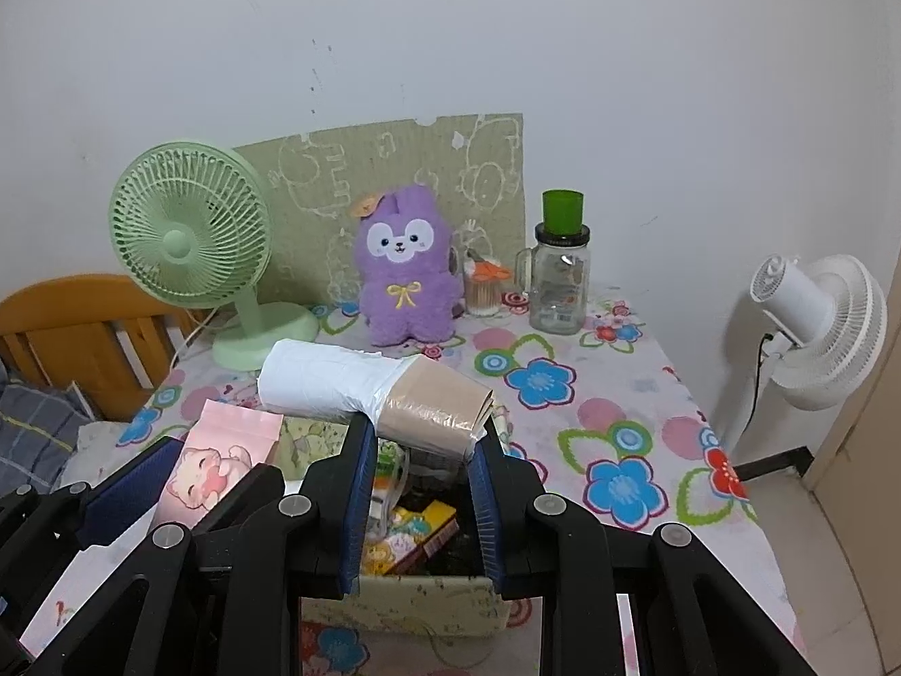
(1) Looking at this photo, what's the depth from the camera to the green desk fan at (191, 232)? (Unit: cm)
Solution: Approximately 40.5 cm
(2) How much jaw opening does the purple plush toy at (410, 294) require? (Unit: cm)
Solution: Approximately 12.0 cm
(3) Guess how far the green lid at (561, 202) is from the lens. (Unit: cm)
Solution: Approximately 46.9 cm
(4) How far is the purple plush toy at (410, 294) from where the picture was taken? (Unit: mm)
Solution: Approximately 538 mm
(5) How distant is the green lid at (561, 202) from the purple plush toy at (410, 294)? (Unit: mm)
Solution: Approximately 222 mm
